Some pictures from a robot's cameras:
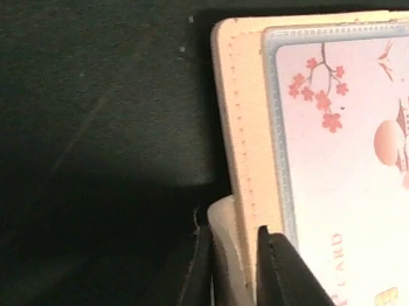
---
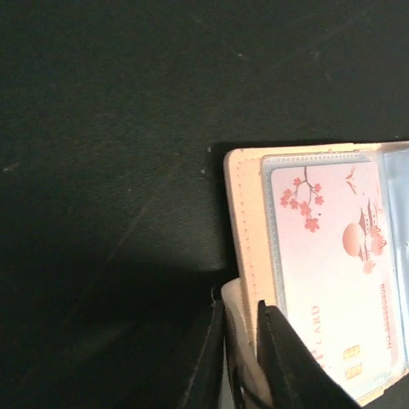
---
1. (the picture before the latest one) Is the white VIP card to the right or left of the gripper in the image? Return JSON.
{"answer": "right"}
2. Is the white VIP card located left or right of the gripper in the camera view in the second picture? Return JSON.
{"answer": "right"}
